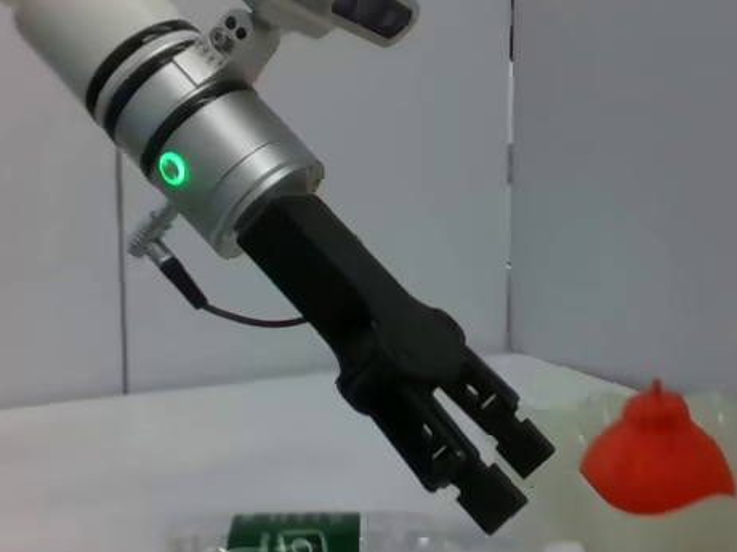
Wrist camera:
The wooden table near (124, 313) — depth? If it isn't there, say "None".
None
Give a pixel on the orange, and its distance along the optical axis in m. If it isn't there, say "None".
(659, 456), 0.508 meters
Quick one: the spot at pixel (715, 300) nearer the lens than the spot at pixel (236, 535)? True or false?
False.
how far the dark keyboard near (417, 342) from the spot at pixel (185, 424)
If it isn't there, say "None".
None
